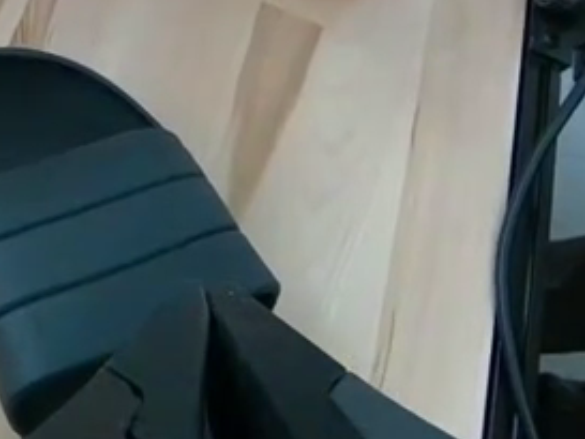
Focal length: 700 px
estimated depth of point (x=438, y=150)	32.8 cm
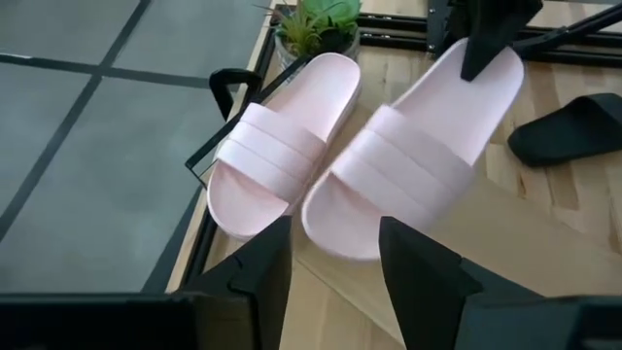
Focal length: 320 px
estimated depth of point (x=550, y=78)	59.0 cm
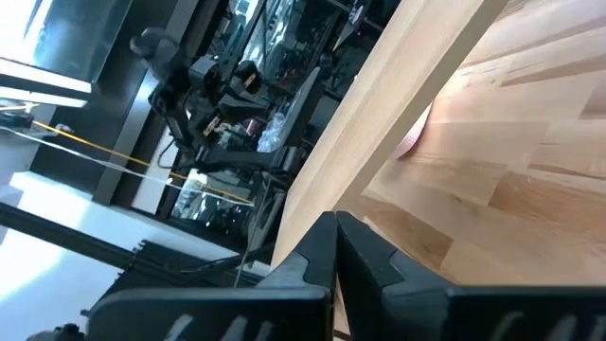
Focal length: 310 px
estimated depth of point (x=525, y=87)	32.5 cm
